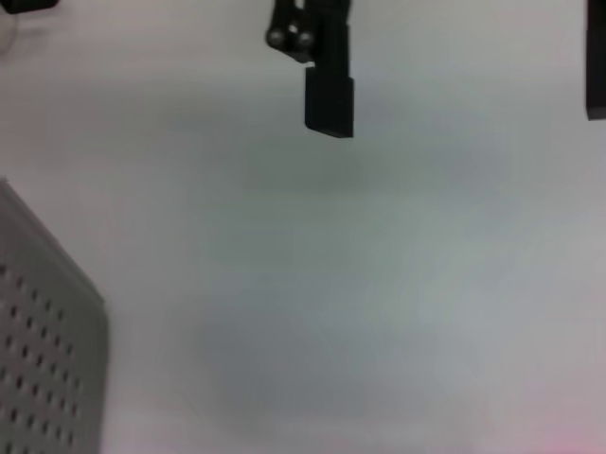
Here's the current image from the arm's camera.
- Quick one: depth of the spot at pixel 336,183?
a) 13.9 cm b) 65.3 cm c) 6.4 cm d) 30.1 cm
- d) 30.1 cm
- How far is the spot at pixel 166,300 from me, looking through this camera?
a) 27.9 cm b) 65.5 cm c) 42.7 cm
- a) 27.9 cm
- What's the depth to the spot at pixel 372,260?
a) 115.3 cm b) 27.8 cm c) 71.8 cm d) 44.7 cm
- b) 27.8 cm
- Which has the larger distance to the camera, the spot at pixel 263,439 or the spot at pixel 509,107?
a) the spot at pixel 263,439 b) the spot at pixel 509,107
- b) the spot at pixel 509,107
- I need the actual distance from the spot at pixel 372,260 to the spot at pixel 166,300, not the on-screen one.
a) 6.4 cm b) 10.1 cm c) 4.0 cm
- b) 10.1 cm
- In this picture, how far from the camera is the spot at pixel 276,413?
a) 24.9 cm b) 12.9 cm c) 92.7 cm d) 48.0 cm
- a) 24.9 cm
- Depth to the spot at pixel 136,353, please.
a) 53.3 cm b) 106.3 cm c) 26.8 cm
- c) 26.8 cm
